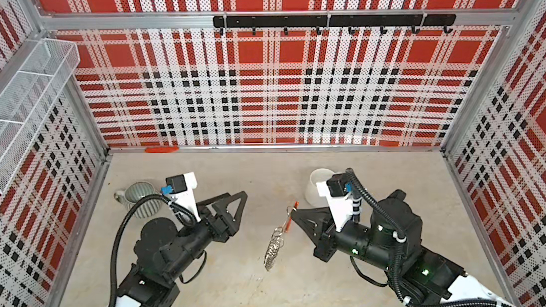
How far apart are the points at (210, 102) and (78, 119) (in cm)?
41.3
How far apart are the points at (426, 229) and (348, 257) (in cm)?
49.3
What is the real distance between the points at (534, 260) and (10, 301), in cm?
124.2
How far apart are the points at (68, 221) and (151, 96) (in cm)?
44.7
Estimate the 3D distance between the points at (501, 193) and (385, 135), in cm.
39.7
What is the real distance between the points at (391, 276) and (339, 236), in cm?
10.6
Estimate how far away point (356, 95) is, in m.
1.151
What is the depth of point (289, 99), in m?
1.164
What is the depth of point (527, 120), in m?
0.917
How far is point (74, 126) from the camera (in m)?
1.127
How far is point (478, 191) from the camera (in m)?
1.123
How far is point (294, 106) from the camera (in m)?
1.184
